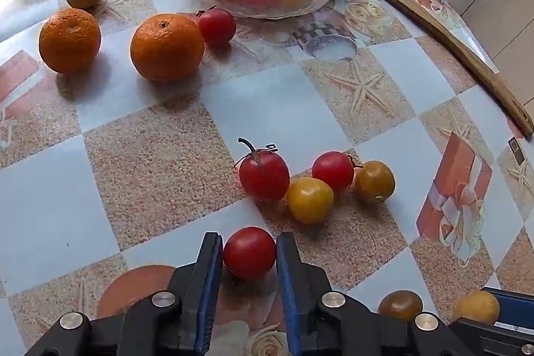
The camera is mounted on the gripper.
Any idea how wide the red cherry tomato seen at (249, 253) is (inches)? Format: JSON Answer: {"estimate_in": 0.9}
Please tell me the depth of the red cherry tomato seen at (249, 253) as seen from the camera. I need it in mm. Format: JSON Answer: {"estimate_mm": 114}
